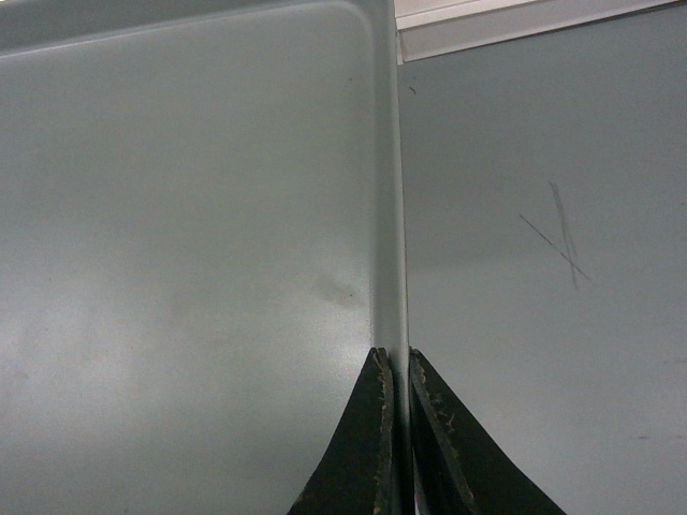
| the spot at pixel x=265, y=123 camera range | 5.7 inches |
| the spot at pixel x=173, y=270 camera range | 5.0 inches |
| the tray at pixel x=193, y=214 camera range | 5.3 inches |
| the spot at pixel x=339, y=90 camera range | 5.6 inches |
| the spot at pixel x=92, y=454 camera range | 4.4 inches |
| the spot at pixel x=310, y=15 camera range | 6.1 inches |
